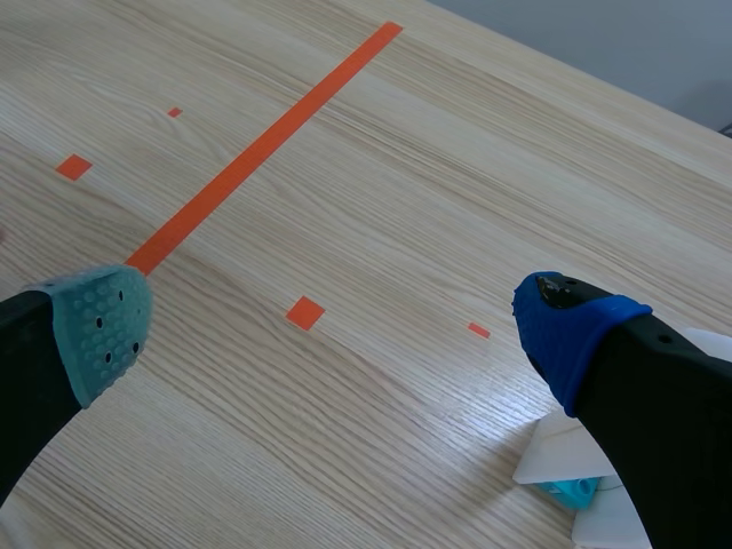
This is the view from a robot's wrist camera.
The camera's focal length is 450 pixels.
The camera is 289 mm above the table.
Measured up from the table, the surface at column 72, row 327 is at 205 mm.
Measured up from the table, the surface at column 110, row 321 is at 197 mm.
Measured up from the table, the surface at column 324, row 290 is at 0 mm.
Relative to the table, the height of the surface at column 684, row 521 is 217 mm.
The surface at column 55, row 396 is 201 mm above the table.
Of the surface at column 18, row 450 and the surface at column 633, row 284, the surface at column 633, row 284 is lower.
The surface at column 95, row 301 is 202 mm above the table.
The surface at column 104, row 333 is 197 mm above the table.
